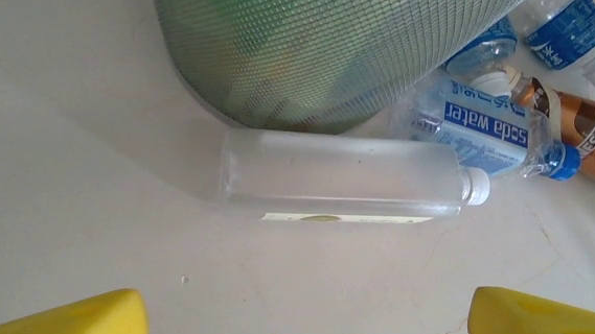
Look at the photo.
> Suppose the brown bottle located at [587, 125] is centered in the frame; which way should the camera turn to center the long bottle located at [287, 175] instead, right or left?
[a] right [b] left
[b] left
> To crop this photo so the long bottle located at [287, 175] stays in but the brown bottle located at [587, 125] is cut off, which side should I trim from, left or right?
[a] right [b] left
[a] right
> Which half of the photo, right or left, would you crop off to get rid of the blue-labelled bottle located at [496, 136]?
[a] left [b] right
[b] right
